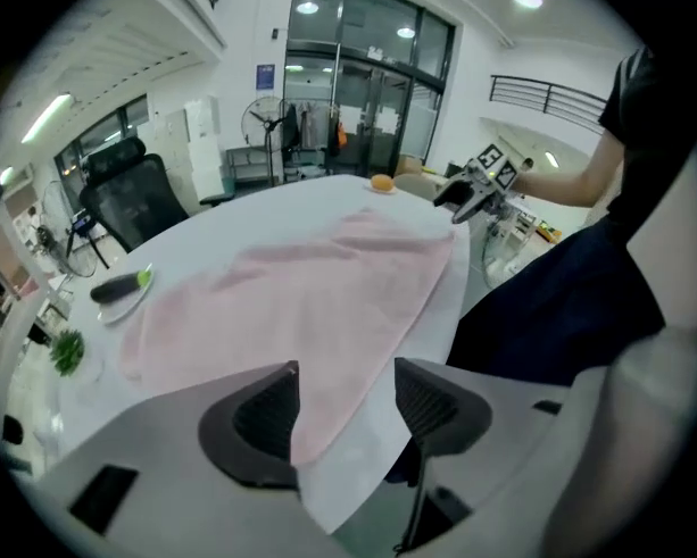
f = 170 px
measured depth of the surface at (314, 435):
12.9 centimeters
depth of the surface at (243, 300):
22.6 centimeters
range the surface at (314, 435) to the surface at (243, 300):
19.6 centimeters
